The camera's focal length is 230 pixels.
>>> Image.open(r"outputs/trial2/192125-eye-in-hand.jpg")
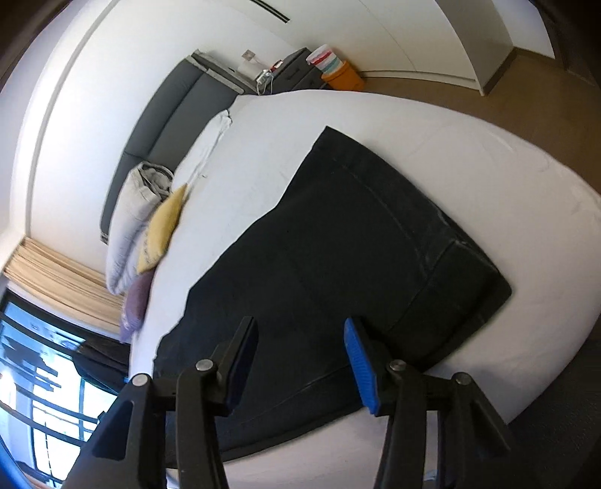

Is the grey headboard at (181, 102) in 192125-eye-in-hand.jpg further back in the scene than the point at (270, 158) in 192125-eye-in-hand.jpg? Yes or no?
Yes.
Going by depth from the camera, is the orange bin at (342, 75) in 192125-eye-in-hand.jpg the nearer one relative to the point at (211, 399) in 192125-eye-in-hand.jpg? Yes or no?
No.
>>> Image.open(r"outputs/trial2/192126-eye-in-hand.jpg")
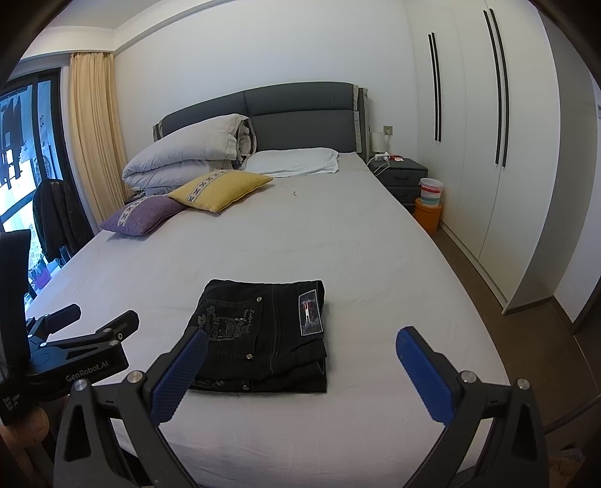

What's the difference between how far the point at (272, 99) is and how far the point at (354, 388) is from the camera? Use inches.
53.3
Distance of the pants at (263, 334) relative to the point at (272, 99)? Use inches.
78.6
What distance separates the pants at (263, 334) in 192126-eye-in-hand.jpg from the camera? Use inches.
16.6
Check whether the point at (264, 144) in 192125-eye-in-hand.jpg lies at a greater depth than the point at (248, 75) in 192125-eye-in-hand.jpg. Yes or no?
No.
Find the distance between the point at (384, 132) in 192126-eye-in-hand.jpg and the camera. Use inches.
72.2
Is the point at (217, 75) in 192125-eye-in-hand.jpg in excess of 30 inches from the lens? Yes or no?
Yes.
